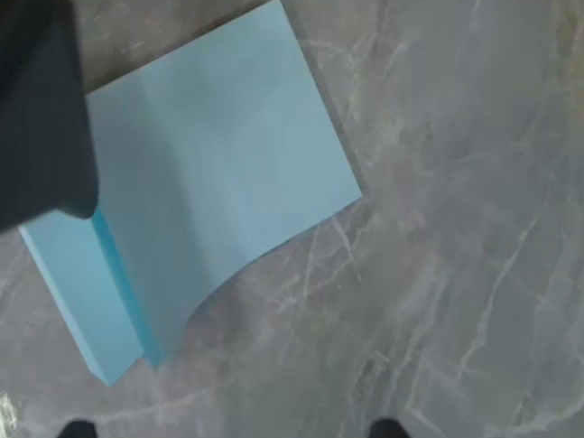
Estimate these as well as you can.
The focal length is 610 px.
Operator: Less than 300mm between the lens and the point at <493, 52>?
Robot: yes
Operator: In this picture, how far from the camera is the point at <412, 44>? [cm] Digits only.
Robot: 16
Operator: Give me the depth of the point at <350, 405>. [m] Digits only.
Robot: 0.18
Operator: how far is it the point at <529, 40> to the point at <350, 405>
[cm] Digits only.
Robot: 11
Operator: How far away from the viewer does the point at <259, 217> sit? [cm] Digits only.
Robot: 15
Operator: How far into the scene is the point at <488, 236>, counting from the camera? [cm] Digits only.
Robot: 18
